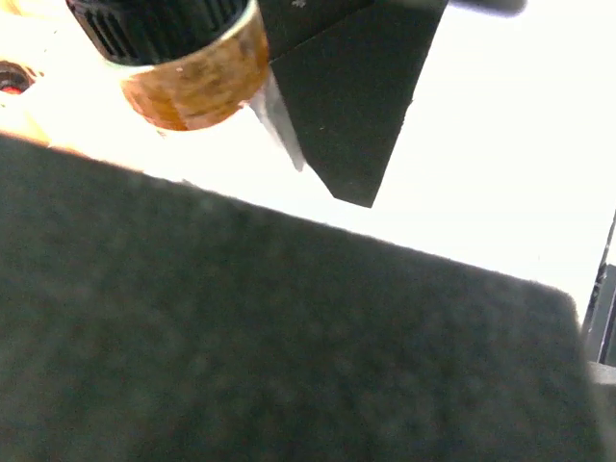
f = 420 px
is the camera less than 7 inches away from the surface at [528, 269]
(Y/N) N
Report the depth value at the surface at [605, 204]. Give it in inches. 12.8 inches
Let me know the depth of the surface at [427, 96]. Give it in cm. 41.6 centimetres
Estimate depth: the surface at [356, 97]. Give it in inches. 4.2 inches
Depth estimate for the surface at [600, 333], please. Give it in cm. 27.0 centimetres
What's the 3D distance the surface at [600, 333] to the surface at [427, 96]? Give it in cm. 25.9 centimetres
